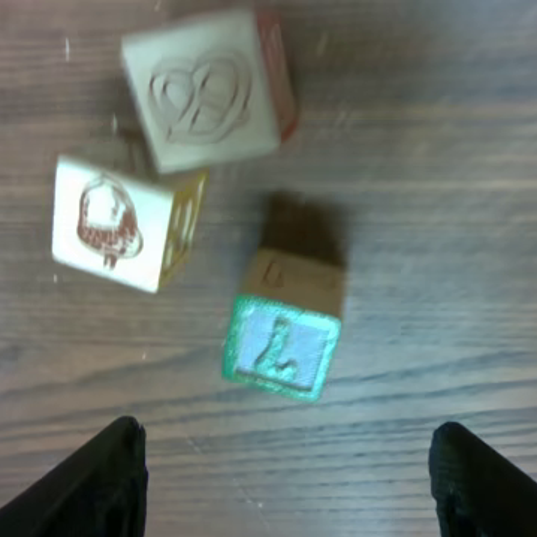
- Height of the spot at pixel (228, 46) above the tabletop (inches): 1.2
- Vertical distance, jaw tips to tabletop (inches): 2.7
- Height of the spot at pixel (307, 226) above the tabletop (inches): 0.0
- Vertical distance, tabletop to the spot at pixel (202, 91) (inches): 1.2
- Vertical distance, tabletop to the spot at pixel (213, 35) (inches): 1.2
